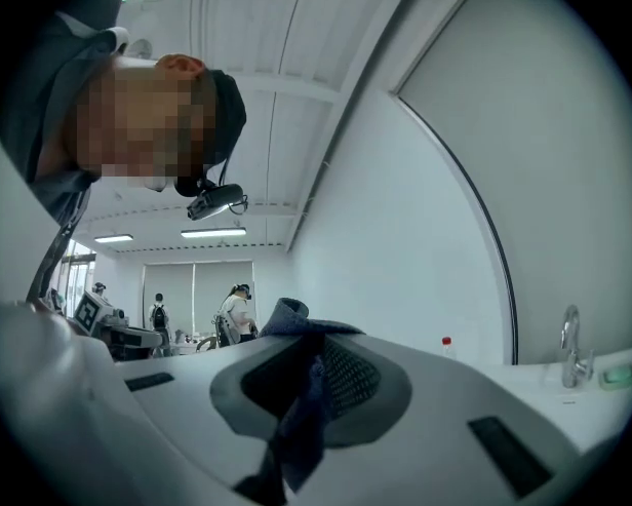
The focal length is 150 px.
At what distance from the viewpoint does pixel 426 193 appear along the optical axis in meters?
0.635

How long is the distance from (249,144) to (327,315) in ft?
7.368

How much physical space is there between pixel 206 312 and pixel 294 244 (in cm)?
302.9

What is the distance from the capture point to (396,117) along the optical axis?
71.3 cm

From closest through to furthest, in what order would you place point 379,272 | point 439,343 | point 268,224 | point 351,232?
1. point 439,343
2. point 379,272
3. point 351,232
4. point 268,224

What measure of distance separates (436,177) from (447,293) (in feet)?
1.736

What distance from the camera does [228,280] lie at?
3880 millimetres

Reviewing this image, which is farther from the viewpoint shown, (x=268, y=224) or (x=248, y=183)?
(x=268, y=224)

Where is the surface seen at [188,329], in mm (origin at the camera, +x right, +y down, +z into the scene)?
(-3464, 2091, 3250)

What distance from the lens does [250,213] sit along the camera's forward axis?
248.5cm

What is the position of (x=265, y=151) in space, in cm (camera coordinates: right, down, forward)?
(-60.1, -120.2, 159.5)

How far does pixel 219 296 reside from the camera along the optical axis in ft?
12.171

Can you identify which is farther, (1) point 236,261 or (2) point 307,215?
(1) point 236,261

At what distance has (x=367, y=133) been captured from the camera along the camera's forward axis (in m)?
0.996

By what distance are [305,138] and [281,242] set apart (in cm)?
301.9

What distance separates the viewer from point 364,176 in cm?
110.4

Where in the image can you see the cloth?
[293,424]

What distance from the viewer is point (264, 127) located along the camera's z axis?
1.314 metres
